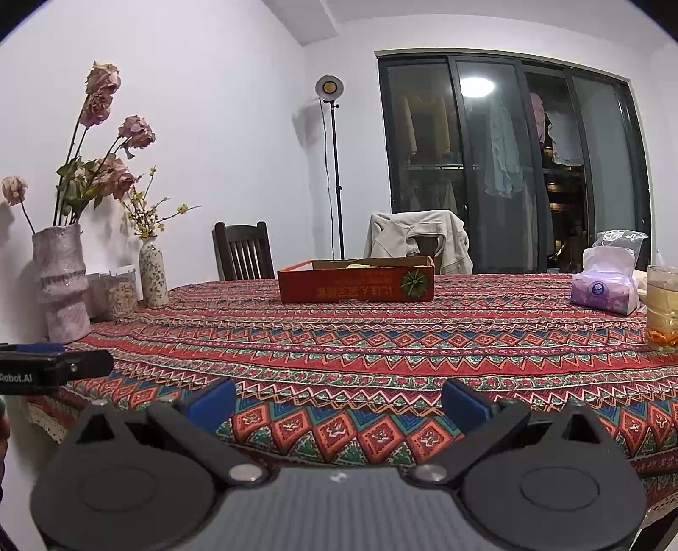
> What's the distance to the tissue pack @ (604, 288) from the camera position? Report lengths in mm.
~420 mm.
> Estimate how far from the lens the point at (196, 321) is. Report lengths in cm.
~56.5 cm.
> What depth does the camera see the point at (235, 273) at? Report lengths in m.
~1.244 m.
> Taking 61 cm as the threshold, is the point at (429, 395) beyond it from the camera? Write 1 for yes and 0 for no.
0
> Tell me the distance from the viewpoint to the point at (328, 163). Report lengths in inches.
~84.1 in.
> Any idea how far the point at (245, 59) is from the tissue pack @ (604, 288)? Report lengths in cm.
~181.5 cm.
